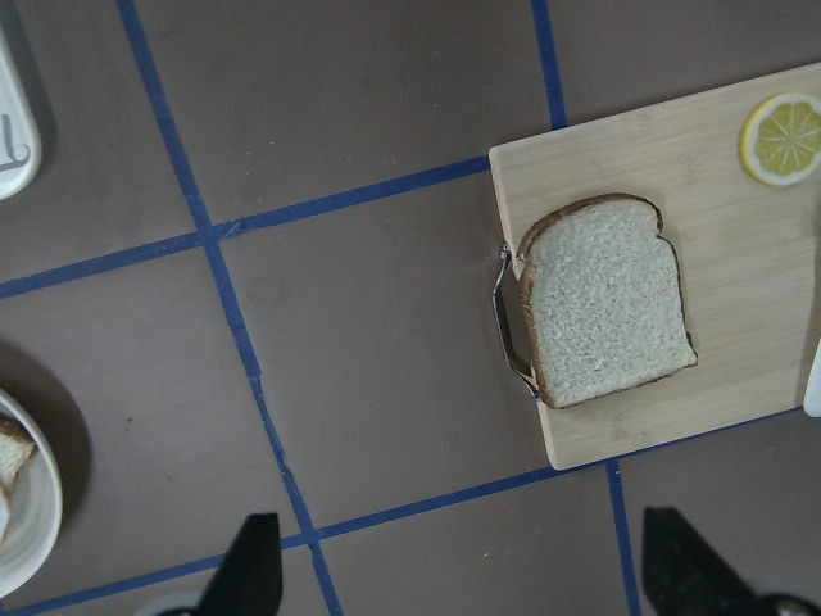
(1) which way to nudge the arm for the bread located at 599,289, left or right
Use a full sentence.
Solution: With respect to the fingers, the bread located at 599,289 is located on the right.
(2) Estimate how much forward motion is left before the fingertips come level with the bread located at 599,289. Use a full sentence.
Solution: The fingertips would come level with the bread located at 599,289 after a forward move of 23.3 centimetres.
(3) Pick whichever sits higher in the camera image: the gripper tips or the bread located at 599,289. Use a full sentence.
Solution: In the camera image, the bread located at 599,289 appears higher than the gripper tips.
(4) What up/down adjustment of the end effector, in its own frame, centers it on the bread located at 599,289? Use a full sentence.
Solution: The gripper's vertical error to the bread located at 599,289, expressed in its own frame, is 4.4 centimetres up.
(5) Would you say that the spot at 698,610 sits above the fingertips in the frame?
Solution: No.
